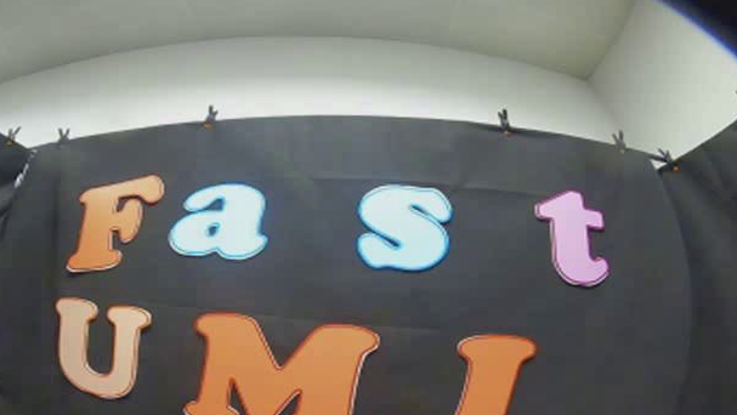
Q1. How far away does point (x=175, y=283) sit from the point where this was shot? In cm, please.
A1. 92.3 cm

Q2. Determine whether point (x=369, y=364) or point (x=538, y=226) is closer to the camera.
A2. point (x=369, y=364)

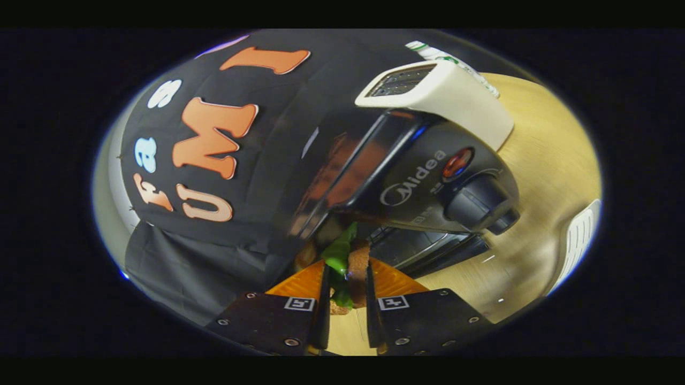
Q3. How far away does point (x=451, y=300) sit from the point where this was shot? In cm, please.
A3. 6.1 cm

Q4. Determine whether point (x=307, y=78) or point (x=423, y=278) is closer to the camera.
A4. point (x=423, y=278)

